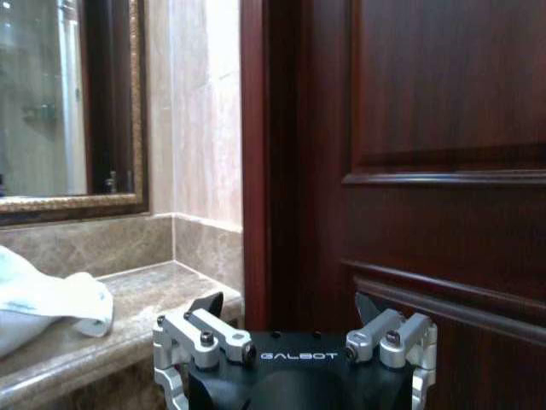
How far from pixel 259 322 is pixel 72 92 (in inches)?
81.65

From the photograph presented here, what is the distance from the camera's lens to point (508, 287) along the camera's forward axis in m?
0.407

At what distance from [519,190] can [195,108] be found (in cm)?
75.9

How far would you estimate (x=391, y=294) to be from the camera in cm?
53.1

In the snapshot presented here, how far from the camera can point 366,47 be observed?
21.69 inches

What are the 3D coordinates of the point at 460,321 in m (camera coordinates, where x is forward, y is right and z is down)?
(0.452, 0.303, 0.139)

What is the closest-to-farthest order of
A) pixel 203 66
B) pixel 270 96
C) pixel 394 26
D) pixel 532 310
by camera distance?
pixel 532 310 < pixel 394 26 < pixel 270 96 < pixel 203 66

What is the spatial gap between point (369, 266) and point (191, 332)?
0.489m

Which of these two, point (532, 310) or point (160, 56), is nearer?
point (532, 310)

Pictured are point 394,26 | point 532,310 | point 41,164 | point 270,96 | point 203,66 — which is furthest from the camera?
point 41,164

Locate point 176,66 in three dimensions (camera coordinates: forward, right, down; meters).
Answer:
(0.903, -0.321, -0.347)

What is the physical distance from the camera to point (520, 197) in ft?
1.289

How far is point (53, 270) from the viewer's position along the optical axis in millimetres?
704

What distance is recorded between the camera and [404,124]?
19.88 inches

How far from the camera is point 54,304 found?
50.8 centimetres

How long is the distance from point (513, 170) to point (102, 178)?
197.5cm

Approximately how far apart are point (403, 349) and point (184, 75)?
2.936ft

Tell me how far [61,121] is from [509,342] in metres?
2.587

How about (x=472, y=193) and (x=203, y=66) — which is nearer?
(x=472, y=193)

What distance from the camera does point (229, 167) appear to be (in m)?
0.722

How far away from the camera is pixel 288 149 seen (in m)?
0.654

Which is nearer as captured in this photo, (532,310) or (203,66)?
(532,310)

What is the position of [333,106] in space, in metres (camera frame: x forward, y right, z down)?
(0.605, 0.128, -0.167)
